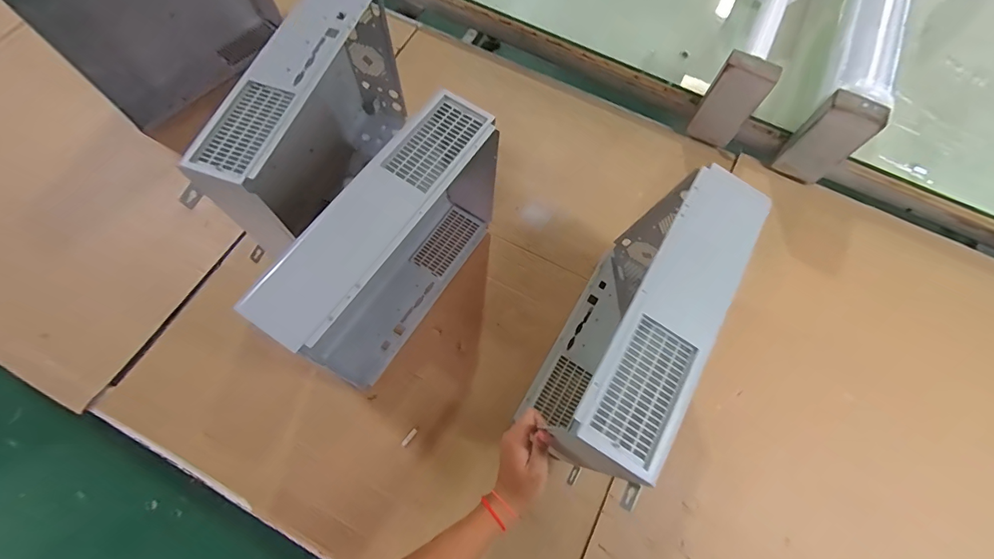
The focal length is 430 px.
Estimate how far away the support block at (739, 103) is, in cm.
90.1
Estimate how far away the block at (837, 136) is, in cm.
87.5
